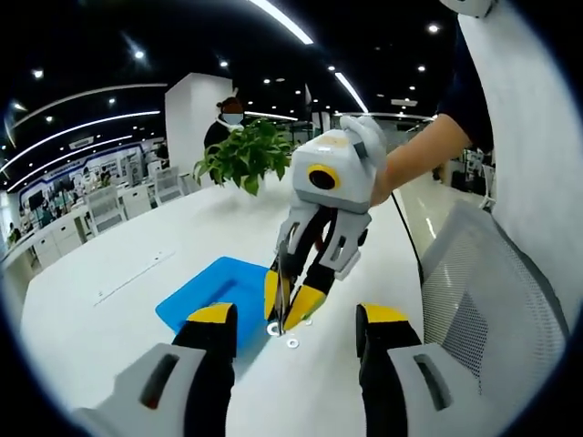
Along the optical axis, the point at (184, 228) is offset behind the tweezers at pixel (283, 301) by 44.1 centimeters.
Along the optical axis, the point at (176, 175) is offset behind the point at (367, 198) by 231.6 centimeters.
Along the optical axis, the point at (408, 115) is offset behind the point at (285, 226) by 423.7 centimeters.
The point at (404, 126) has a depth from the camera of 459.2 centimeters.
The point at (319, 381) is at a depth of 16.0 centimeters.
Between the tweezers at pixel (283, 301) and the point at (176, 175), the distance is 303.4 centimeters.
